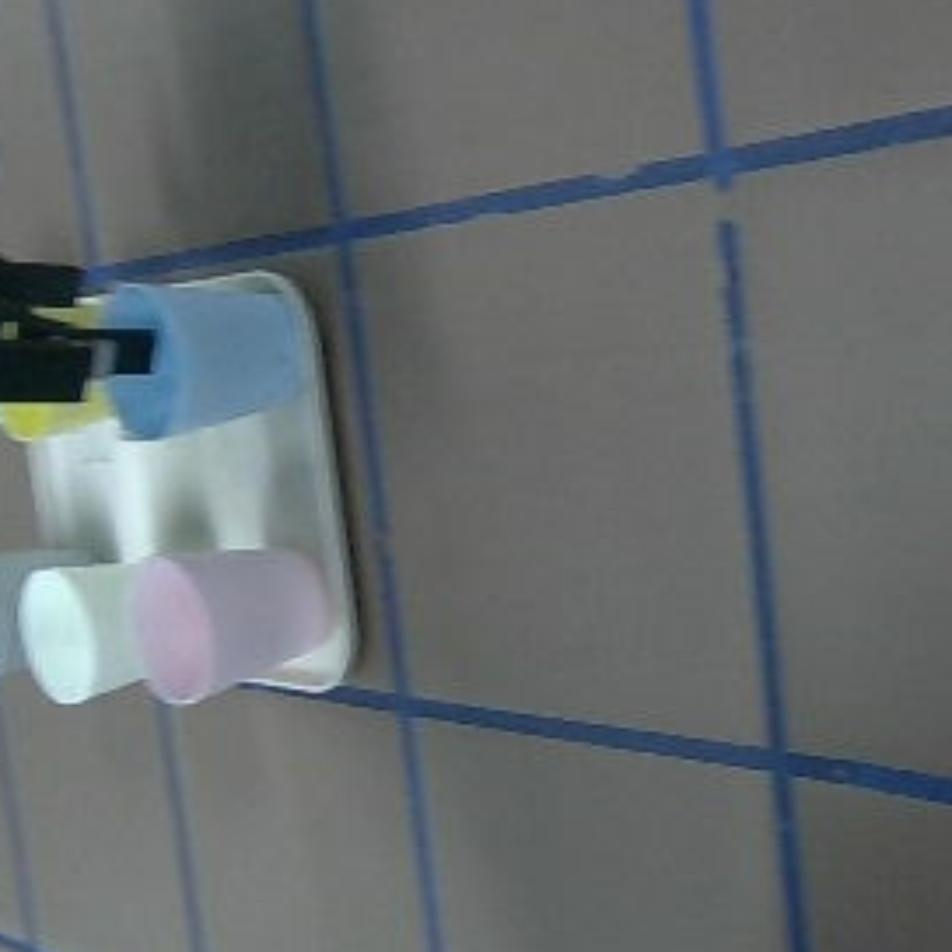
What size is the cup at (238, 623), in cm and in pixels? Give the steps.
Actual size ≈ 10.2 cm
Edges: (135, 633), (334, 614)
Size in pixels = √((334 - 135)² + (633 - 614)²) = 200 px
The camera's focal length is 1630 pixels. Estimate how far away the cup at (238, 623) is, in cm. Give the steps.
Distance from the camera = focal length · actual size / size in pixels = 1630 · 10.2 / 200 = 83.1 cm
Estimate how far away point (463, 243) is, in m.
0.738
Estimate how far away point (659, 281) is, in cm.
66.1
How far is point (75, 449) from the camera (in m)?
1.019
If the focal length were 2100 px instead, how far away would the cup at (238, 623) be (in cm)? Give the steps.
Distance from the camera = focal length · actual size / size in pixels = 2100 · 10.2 / 200 = 107.1 cm
